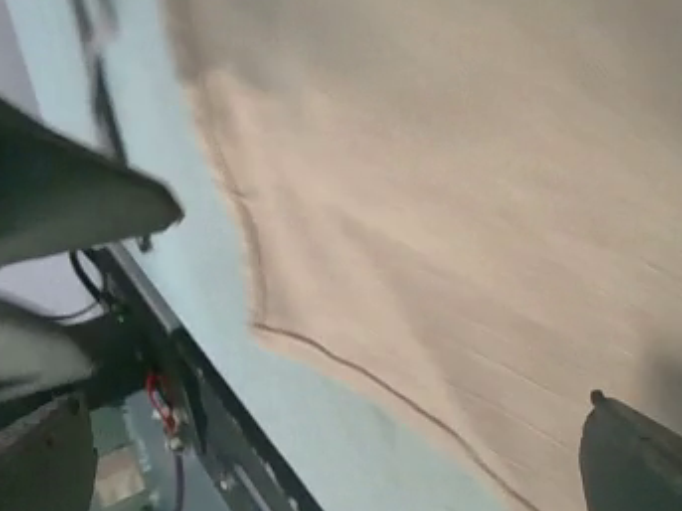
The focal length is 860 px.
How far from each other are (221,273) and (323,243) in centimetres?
13.9

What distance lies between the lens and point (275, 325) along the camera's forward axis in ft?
1.122

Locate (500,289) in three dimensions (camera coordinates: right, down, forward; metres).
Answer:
(0.035, 0.008, 0.189)

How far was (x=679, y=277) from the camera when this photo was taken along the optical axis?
0.139m

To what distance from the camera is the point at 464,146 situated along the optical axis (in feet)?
0.598

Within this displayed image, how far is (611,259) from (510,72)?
0.128 ft

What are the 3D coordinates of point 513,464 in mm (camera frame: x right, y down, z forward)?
(43, 52, 211)

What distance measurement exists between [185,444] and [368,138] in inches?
17.52

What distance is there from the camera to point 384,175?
0.721 ft

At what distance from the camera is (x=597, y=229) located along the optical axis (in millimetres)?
153

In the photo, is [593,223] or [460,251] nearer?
[593,223]

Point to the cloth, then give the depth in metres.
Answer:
(589,134), 0.147 metres

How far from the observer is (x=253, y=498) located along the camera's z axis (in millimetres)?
513

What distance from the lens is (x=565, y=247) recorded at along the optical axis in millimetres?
164

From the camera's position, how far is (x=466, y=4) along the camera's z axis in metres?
0.165

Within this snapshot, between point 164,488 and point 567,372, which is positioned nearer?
point 567,372

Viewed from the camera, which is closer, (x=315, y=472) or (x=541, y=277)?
(x=541, y=277)
